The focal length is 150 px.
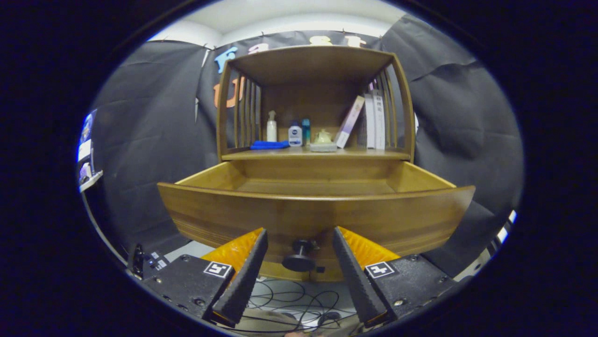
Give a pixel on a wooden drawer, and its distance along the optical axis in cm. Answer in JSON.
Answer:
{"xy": [316, 216], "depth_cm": 14.9}

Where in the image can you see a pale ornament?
[323,140]

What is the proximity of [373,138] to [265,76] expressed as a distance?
535 millimetres

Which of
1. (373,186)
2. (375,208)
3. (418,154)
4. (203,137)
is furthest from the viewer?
(203,137)

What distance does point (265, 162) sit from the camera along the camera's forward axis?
0.480 meters

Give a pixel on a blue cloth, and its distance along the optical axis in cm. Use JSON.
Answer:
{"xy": [269, 145], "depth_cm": 57.8}

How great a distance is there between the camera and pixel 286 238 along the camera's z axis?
163 mm

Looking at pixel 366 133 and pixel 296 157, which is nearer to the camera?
pixel 296 157

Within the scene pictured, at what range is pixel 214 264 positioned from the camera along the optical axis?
0.063 meters

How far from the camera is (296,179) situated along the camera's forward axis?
1.596 ft

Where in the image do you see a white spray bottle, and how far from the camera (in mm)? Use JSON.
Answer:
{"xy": [272, 127], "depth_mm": 658}

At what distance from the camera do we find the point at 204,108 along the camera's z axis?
0.961m

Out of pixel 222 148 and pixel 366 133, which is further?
pixel 366 133

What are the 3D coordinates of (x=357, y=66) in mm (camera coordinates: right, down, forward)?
(201, -443, 397)

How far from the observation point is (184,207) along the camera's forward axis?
0.181 m

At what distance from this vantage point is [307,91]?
2.083ft

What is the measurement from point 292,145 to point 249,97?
32.1 cm

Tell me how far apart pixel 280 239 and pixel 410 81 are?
1.222 meters

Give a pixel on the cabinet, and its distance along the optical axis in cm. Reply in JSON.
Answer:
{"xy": [314, 60], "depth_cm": 38.2}

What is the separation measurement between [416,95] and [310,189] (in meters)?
1.006

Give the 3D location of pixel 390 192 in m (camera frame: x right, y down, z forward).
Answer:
(0.250, 0.071, 0.374)

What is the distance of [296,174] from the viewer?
48.2 cm
